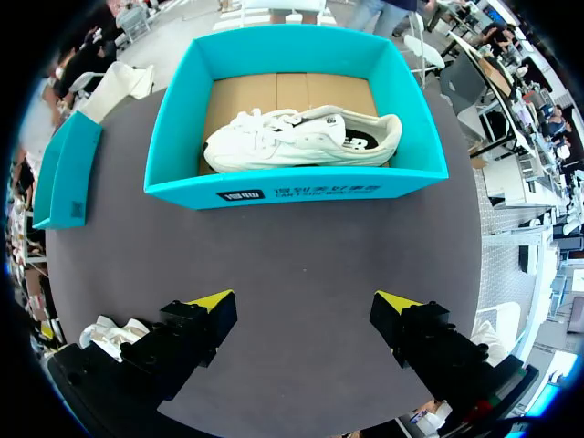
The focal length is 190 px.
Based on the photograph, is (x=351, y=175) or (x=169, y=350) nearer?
(x=169, y=350)

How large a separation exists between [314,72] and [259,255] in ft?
1.299

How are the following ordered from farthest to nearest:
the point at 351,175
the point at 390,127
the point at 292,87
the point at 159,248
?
the point at 292,87
the point at 159,248
the point at 390,127
the point at 351,175

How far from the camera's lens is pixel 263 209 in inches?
12.06

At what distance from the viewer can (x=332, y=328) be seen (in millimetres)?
304

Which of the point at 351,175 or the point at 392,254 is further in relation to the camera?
the point at 392,254

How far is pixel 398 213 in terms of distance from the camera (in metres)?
0.331

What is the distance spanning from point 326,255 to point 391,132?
213 millimetres

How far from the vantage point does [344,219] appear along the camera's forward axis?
31.9 cm

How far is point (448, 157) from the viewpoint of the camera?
1.188 feet

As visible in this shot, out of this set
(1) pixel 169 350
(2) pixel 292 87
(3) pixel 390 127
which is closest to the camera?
(1) pixel 169 350

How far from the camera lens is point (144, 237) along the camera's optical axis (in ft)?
0.912

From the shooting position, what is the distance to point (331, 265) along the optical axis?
0.312 m

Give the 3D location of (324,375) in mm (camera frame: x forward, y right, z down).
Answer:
(295, 38, 301)

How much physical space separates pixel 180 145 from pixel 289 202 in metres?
0.198

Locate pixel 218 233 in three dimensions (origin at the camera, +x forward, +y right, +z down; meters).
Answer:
(0.296, -0.144, 0.014)

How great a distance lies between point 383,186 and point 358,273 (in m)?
0.156

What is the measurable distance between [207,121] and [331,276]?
36.9 centimetres

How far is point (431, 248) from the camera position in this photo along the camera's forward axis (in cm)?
33.5

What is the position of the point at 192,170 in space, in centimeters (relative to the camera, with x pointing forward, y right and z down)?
(26.8, -18.6, -8.9)

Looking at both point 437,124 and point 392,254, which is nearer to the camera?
point 392,254

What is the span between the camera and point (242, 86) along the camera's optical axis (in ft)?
1.018

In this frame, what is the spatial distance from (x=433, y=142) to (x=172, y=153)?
1.175 feet
